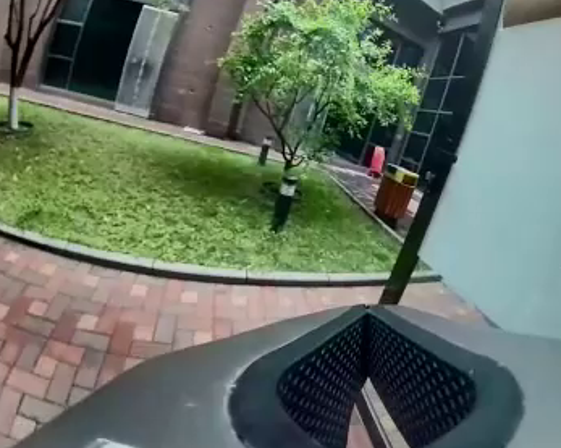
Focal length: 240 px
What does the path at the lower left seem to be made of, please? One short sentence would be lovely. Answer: It seems to be made of reddish and greyish brick pavers.
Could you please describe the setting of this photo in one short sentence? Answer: It is an outdoor courtyard beside a building, with a patch of lawn and a paved path.
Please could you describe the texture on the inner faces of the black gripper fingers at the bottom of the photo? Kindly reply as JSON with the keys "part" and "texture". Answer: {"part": "inner faces of the black gripper fingers", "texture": "a grid of small raised bumps"}
Tell me which of point (215, 202) and the bin @ (398, 193) sits nearer to the lens. Answer: point (215, 202)
